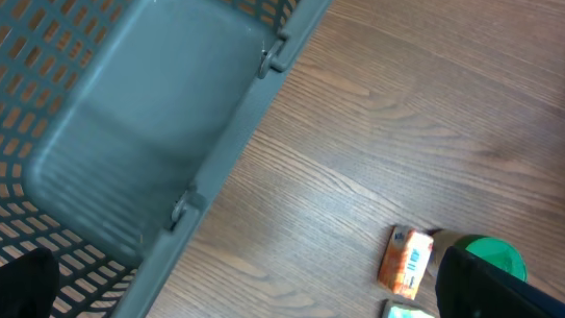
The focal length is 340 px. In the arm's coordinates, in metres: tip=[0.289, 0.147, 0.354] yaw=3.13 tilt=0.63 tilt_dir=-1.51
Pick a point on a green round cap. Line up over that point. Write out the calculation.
Green round cap: pixel (489, 247)
Where the gripper would land: (249, 220)
Offset right in the picture ≈ 0.252 m
Offset up in the picture ≈ -0.022 m
Picture right, in the arm's axes = (cos(yaw), sin(yaw)) = (cos(3.13), sin(3.13)) = (-1.000, 0.012)
Picture up, in the arm's axes = (-sin(yaw), cos(yaw)) = (-0.012, -1.000)
Move = offset right × picture right + offset up × picture up = 0.252 × (-1.000, 0.012) + (-0.022) × (-0.012, -1.000) = (-0.252, 0.025) m
Goal = tip + move = (0.289, 0.147) + (-0.252, 0.025) = (0.037, 0.172) m
Length of the move = √((-0.252)² + 0.025²) = 0.253 m
Already lined up (within 0.02 m)? 0.253 ≥ 0.02, so no
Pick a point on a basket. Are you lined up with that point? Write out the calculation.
Basket: pixel (96, 69)
Where the gripper would land: (249, 220)
Offset right in the picture ≈ -0.211 m
Offset up in the picture ≈ 0.201 m
Picture right, in the arm's axes = (cos(yaw), sin(yaw)) = (cos(3.13), sin(3.13)) = (-1.000, 0.012)
Picture up, in the arm's axes = (-sin(yaw), cos(yaw)) = (-0.012, -1.000)
Move = offset right × picture right + offset up × picture up = -0.211 × (-1.000, 0.012) + 0.201 × (-0.012, -1.000) = (0.209, -0.204) m
Goal = tip + move = (0.289, 0.147) + (0.209, -0.204) = (0.498, -0.057) m
Length of the move = √(0.209² + (-0.204)²) = 0.292 m
Lined up (within 0.02 m)? 0.292 ≥ 0.02, so no
